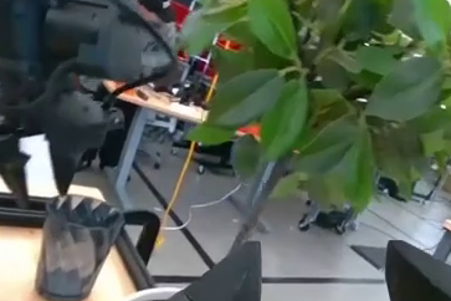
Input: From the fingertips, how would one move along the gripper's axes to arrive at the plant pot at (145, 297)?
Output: left by 0.128 m; down by 0.151 m; forward by 0.190 m
